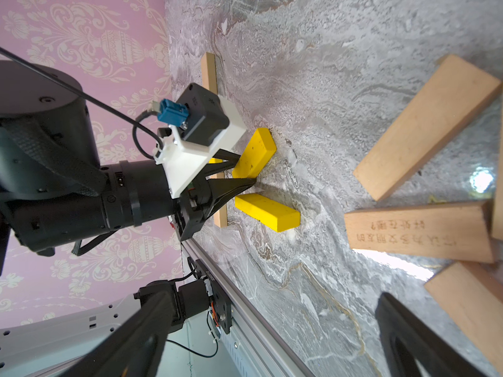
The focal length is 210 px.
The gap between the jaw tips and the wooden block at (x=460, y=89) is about 12 cm.
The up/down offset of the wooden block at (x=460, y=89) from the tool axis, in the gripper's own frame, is 8 cm up.
